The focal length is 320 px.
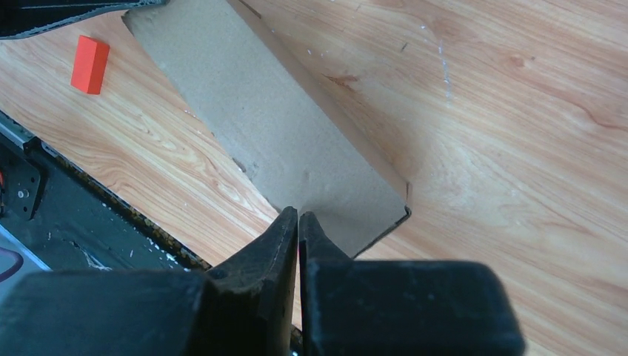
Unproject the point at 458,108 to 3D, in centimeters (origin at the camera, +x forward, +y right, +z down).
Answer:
(21.4, 10.0, -4.6)

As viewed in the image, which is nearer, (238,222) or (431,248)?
(431,248)

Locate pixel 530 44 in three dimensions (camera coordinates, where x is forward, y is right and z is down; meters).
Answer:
(0.196, 0.137, -0.082)

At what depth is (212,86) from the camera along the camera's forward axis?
0.16 metres

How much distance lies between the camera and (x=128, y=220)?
0.33 metres

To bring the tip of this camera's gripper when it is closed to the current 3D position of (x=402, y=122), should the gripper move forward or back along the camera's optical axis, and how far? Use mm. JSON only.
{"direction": "forward", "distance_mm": 78}

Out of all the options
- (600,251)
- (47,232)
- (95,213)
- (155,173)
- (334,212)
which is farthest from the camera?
(47,232)

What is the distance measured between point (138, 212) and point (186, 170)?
82mm

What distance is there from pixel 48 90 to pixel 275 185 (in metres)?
0.34

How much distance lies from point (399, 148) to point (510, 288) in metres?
0.12

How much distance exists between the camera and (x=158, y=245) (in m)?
0.32

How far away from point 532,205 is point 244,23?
0.21 metres

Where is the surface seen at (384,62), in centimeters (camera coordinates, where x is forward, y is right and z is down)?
(22.6, 5.3, -8.1)

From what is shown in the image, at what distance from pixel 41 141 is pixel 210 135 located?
0.759 feet

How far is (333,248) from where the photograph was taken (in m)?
0.10

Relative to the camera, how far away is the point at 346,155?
0.14m

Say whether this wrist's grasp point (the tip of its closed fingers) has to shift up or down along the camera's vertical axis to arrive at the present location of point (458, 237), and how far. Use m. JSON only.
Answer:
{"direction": "down", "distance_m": 0.026}

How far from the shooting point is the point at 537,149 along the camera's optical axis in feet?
0.66

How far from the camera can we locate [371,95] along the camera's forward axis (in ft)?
0.76

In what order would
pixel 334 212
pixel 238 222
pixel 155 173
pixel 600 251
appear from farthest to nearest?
1. pixel 155 173
2. pixel 238 222
3. pixel 600 251
4. pixel 334 212

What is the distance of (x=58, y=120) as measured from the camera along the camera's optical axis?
0.34 meters

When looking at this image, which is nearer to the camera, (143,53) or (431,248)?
(431,248)

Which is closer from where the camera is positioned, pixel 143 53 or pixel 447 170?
pixel 447 170

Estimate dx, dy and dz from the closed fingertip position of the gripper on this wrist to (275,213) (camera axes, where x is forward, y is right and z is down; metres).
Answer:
(0.121, -0.024, 0.013)

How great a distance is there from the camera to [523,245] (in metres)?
0.21

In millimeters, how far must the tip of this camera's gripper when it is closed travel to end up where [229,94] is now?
67

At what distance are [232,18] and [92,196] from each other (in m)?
0.29
